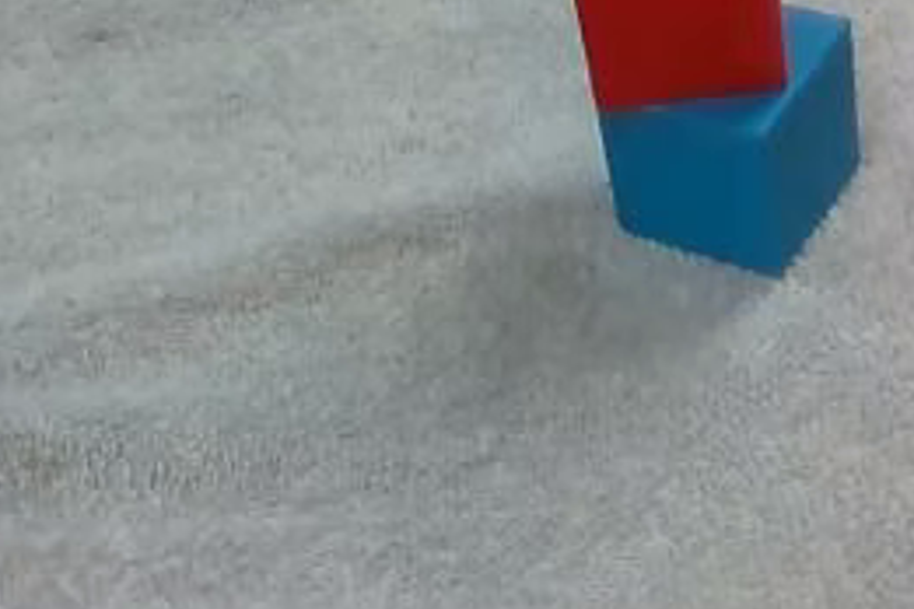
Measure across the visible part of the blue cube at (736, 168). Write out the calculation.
Real span ≈ 5.3 cm
Endpoints: (628, 230), (853, 101)
Apparent span = √((853 − 628)² + (230 − 101)²) = 259 px
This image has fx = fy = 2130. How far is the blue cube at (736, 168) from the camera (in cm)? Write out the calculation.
Depth = focal length × real span ÷ apparent span = 2130 × 5.3 ÷ 259 = 43.6 cm
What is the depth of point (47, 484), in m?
0.431
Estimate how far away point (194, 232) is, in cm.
47.6
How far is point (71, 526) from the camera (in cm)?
42.2
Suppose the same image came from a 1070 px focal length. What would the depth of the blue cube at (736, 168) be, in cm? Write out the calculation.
Depth = focal length × real span ÷ apparent span = 1070 × 5.3 ÷ 259 = 21.9 cm
